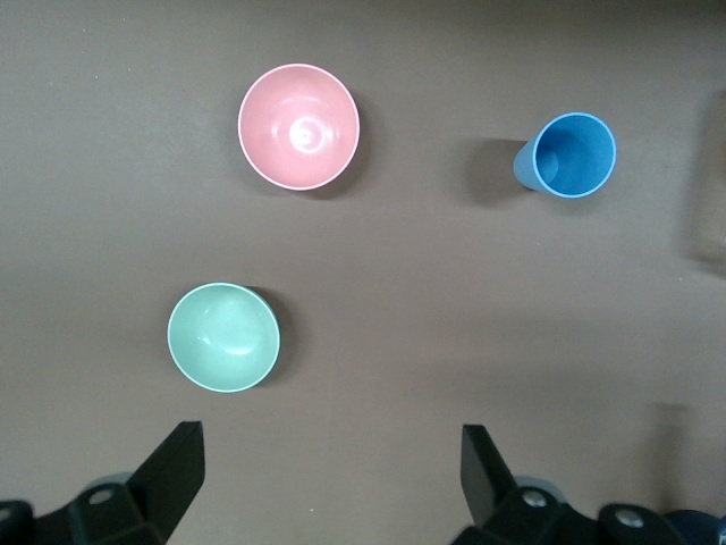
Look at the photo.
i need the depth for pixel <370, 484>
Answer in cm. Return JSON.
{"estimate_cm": 60.2}
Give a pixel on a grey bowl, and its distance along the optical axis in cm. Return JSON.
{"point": null, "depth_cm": null}
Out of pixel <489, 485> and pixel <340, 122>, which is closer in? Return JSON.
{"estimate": "pixel <489, 485>"}
